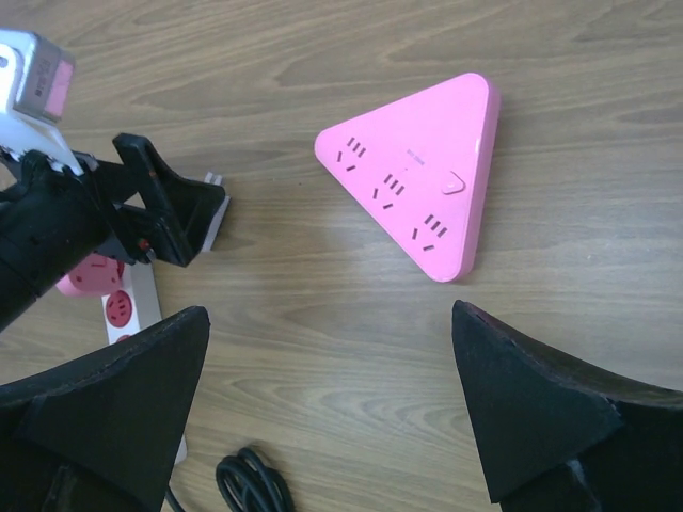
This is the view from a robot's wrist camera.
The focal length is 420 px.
Looking through the camera, the surface at (20, 77) is about 21.4 centimeters away.
The scene depth at the surface at (75, 463) is 7.7 centimeters.
Looking through the camera, the surface at (19, 484) is about 6.4 centimeters away.
When the surface at (24, 349) and the surface at (358, 398) are compared by distance to the camera, the closer is the surface at (358, 398).
The distance from the camera to the surface at (157, 131) is 44.1 centimeters.
The distance from the camera to the surface at (504, 481) is 10.2 centimeters.
